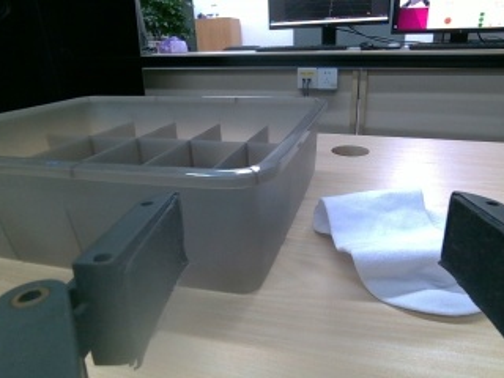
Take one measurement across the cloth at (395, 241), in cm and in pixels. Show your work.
Physical span ≈ 10.4 cm
Endpoints: (354, 193), (459, 315)
Span in pixels = √((459 − 354)² + (315 − 193)²) = 161 px
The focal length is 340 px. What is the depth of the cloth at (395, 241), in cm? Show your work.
Depth = focal length × physical span ÷ span in pixels = 340 × 10.4 ÷ 161 = 22.0 cm
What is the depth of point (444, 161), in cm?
40.4
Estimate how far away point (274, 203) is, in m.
0.206
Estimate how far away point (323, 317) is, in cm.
17.9
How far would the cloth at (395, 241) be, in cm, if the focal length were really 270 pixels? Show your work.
Depth = focal length × physical span ÷ span in pixels = 270 × 10.4 ÷ 161 = 17.4 cm
